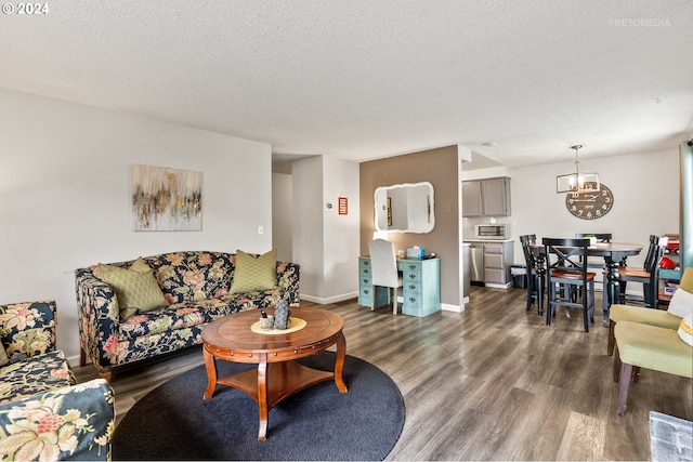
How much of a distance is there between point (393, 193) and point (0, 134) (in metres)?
4.50

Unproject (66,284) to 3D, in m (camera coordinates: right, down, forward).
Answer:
(-2.49, 0.47, 2.91)

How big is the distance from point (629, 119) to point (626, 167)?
250 cm

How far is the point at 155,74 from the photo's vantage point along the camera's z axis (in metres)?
2.39

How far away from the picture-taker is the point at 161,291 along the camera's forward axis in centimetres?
309

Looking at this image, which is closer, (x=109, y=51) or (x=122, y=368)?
(x=109, y=51)

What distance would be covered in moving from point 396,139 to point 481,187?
10.6 ft

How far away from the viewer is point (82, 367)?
2.85 m

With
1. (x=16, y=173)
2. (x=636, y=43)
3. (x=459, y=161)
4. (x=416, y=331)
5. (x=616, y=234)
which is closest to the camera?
(x=636, y=43)

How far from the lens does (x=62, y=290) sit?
2.89 metres

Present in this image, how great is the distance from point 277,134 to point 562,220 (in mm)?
5289

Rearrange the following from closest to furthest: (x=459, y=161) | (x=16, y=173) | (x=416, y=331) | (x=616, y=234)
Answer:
(x=16, y=173), (x=416, y=331), (x=459, y=161), (x=616, y=234)

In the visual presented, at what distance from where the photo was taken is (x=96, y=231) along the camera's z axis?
3.08 m

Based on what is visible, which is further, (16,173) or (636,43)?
(16,173)

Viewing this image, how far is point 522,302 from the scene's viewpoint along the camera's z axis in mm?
4984

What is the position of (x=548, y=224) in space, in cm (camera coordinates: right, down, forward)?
(380, -12, 615)

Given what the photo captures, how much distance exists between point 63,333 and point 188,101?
2.34 meters

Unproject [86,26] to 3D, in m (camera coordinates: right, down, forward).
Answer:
(-1.45, -1.14, 1.82)

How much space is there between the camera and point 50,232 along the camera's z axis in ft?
9.29

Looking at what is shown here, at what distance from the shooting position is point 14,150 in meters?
2.67

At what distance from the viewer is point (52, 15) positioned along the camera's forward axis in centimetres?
172

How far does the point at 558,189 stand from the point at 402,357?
4.87m

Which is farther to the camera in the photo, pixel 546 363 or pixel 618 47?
pixel 546 363
